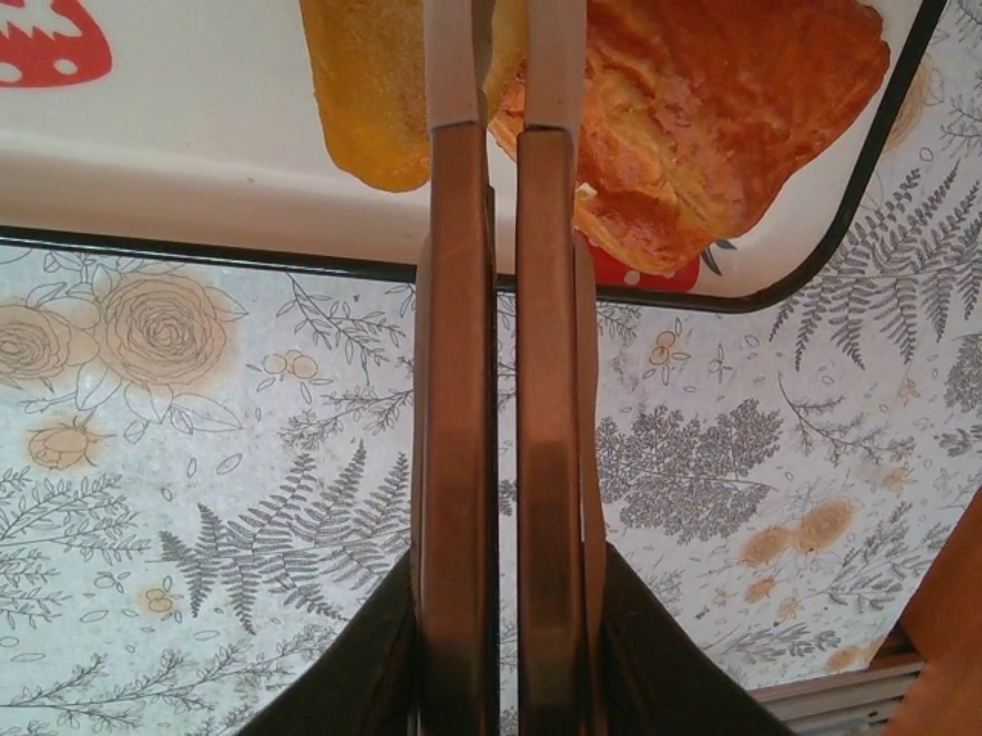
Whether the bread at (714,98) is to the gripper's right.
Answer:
Yes
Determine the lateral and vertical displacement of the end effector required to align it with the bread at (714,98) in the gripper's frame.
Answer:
Right by 6.0 cm, then up by 6.6 cm
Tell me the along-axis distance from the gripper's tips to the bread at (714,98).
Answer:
Around 11.3 cm
